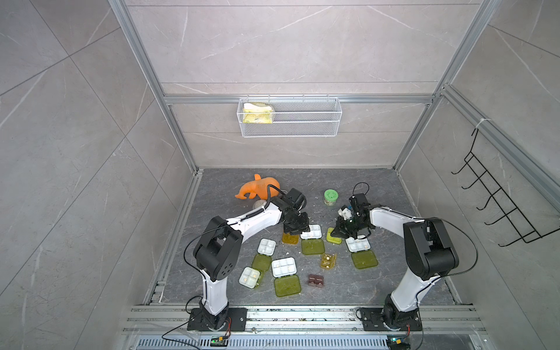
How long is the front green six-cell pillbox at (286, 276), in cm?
14.3
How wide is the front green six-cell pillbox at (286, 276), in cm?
9.0
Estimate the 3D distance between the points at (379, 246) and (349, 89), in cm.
69.5
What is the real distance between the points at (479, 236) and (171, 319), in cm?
115.0
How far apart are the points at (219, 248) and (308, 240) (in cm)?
50.4
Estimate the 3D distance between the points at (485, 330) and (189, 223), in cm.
122.7
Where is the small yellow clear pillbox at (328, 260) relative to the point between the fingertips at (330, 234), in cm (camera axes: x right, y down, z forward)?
-2.1, 9.4, -5.2
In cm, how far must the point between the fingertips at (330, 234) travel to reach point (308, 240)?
10.2
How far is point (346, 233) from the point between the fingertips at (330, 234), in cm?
10.4
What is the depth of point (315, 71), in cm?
85.7
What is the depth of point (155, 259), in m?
0.919
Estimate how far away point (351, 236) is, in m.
0.856
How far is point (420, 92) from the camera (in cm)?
92.8
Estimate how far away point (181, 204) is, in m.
1.134
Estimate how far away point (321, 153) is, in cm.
119.5
